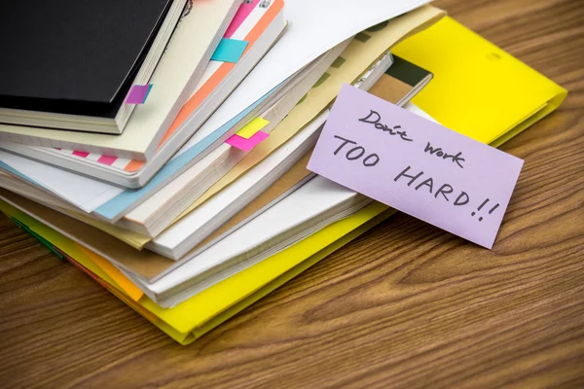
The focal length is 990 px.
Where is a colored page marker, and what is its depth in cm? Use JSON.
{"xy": [246, 142], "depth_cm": 59.9}
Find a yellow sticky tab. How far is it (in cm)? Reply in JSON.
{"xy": [252, 127], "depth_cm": 60.8}
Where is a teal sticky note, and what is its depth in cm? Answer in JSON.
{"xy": [229, 51], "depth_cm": 62.8}
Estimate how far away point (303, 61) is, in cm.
63.4
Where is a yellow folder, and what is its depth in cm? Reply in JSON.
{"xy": [478, 83], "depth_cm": 71.3}
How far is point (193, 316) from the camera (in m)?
0.571
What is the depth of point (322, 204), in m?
0.607
